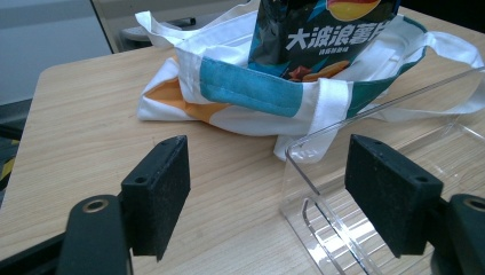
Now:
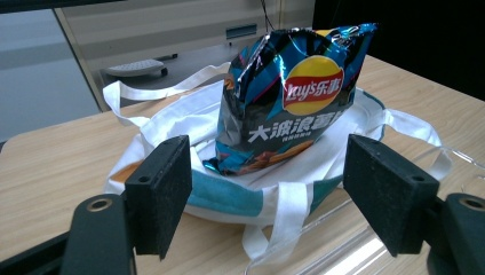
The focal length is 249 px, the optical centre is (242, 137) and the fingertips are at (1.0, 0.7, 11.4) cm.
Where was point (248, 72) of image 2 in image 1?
out of view
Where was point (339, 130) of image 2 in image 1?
[374, 55]
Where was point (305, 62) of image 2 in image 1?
out of view
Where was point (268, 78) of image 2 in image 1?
out of view
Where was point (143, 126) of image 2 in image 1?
[177, 44]
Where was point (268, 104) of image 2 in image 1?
[310, 3]
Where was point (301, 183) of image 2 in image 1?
[342, 81]
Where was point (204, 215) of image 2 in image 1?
[237, 128]
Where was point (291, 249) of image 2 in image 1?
[327, 144]
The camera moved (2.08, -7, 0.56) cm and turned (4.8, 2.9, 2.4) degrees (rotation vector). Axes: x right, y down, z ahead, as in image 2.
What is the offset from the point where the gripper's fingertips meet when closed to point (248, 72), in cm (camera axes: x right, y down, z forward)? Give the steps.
Match in image 1: out of view, so can't triangulate
Estimated depth ~ 20.0 cm
Right of the camera = (x - centre x) * depth / focal length = (248 - 242) * 20.0 / 249 = 0.5 cm
Down from the camera = (y - centre y) * depth / focal length = (72 - 137) * 20.0 / 249 = -5.2 cm
From the fingertips = (right, down, depth) - fingertips = (0.5, -5.2, 20.0) - (1.0, 0.7, 11.4) = (-0.5, -5.9, 8.6) cm
If I closed now, would that point be between the fingertips? no
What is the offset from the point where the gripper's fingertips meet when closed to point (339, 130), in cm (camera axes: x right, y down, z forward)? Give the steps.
Match in image 1: (374, 55)
Lens distortion: small
Corrected for the turn = (374, 55) rotated by (-4.8, -2.9, -2.4) degrees = (352, 74)
Disparity in y = 74 - 130 = -56 px
Pixels from centre = 74 - 137 = -63 px
Depth = (focal length * move down - pixels from centre * move ahead) / disparity = (249 * (-7) - (-63) * 0.56) / (-56) = (-1743 - (-35.28)) / (-56) = -1707.72 / (-56) = 30.5 cm
Right of the camera = (x - centre x) * depth / focal length = (339 - 242) * 30.5 / 249 = 11.9 cm
Down from the camera = (y - centre y) * depth / focal length = (130 - 137) * 30.5 / 249 = -0.9 cm
From the fingertips = (right, down, depth) - fingertips = (11.9, -0.9, 30.5) - (1.0, 0.7, 11.4) = (10.9, -1.6, 19.1) cm
If I closed now, would that point be between the fingertips? no
